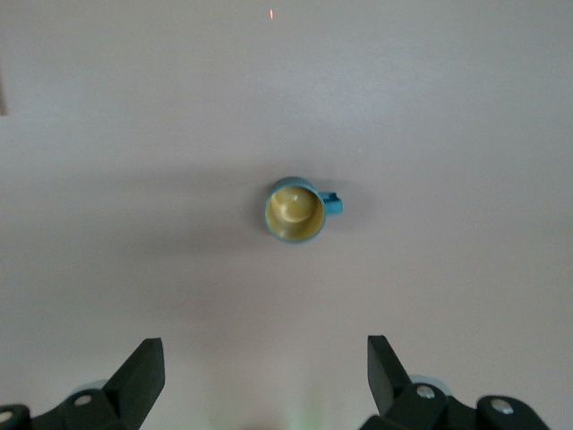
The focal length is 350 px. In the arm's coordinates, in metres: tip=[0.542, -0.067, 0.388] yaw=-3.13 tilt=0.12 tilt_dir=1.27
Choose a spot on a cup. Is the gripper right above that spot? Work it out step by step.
Cup: at (297, 210)
Where the gripper would land: (288, 198)
Gap right in the picture ~ 0.014 m
Gap up in the picture ~ -0.018 m
Picture right, in the arm's axes = (cos(yaw), sin(yaw)) = (cos(-3.13), sin(-3.13)) = (-1.000, -0.012)
Picture up, in the arm's axes = (-sin(yaw), cos(yaw)) = (0.012, -1.000)
Move = gap right * picture right + gap up * picture up = 0.014 * (-1.000, -0.012) + (-0.018) * (0.012, -1.000) = (-0.014, 0.018) m
Target = tip + move = (0.542, -0.067) + (-0.014, 0.018) = (0.528, -0.049) m
Length of the move = sqrt((-0.014)**2 + 0.018**2) = 0.023 m
Lined up (within 0.02 m)? 0.023 >= 0.02, so no
